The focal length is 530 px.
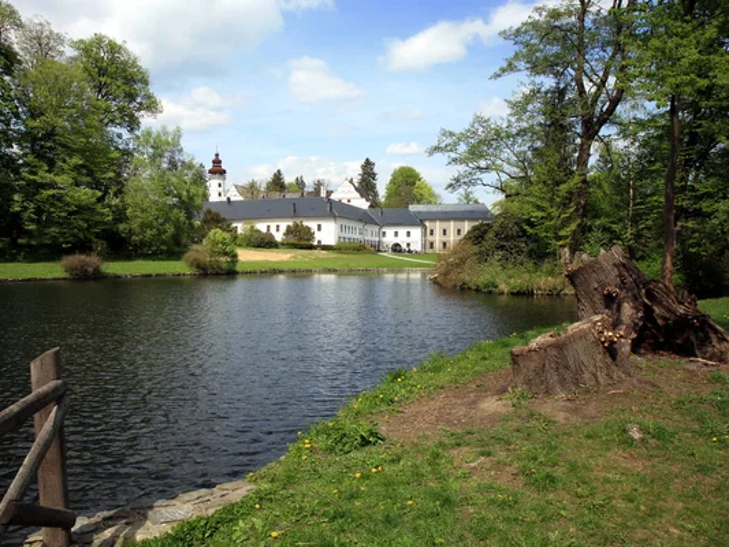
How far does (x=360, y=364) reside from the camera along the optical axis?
14519 millimetres

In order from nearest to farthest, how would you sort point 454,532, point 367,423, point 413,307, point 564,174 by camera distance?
point 454,532 < point 367,423 < point 413,307 < point 564,174

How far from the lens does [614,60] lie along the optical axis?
27.5 m

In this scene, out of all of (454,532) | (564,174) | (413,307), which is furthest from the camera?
(564,174)

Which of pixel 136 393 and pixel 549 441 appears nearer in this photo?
pixel 549 441

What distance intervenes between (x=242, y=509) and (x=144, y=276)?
142 feet

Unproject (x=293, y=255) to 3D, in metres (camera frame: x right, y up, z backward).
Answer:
(-9.29, 2.40, -68.73)

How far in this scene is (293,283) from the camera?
42.5 metres

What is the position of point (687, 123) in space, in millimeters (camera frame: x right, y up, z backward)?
(15627, 7257, -26198)

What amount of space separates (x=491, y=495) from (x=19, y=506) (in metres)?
4.01

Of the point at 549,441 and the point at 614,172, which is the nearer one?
the point at 549,441

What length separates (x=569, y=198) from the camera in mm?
32992

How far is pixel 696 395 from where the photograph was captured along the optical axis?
753 centimetres

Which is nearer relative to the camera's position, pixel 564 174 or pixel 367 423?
pixel 367 423

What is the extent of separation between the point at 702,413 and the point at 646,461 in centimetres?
172

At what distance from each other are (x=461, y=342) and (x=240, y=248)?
57651mm

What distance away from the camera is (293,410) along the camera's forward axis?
34.5 ft

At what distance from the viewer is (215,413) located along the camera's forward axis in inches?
409

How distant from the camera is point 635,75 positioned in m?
15.7

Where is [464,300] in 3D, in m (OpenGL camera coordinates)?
(5.74, -1.54, -30.72)

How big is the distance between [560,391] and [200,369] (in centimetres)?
936

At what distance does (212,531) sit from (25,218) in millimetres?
47511

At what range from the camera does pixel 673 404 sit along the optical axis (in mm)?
7292
